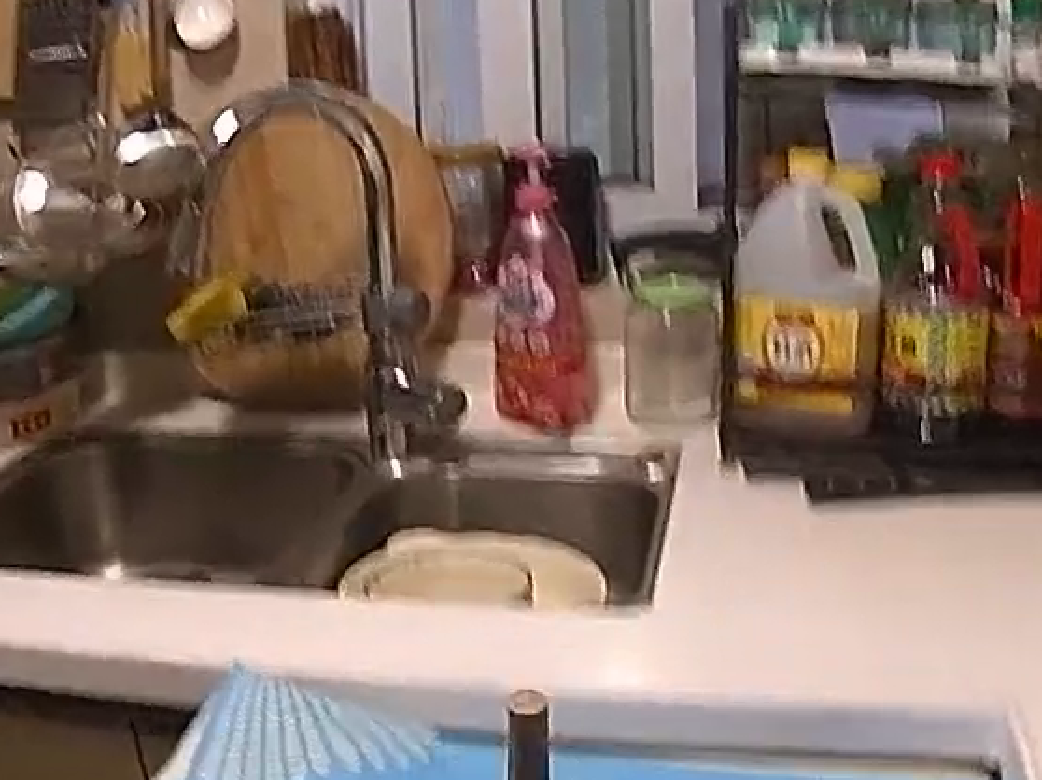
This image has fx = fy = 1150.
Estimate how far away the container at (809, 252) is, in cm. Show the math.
Physical size ≈ 13.0 cm
Edge pixels: (734, 294), (880, 296)
Size in pixels = √((880 − 734)² + (296 − 294)²) = 146 px
Distance = focal length × physical size / size in pixels = 1150 × 13.0 / 146 = 102.4 cm
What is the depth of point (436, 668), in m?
0.726
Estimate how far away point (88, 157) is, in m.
1.169
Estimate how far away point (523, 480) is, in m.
1.097
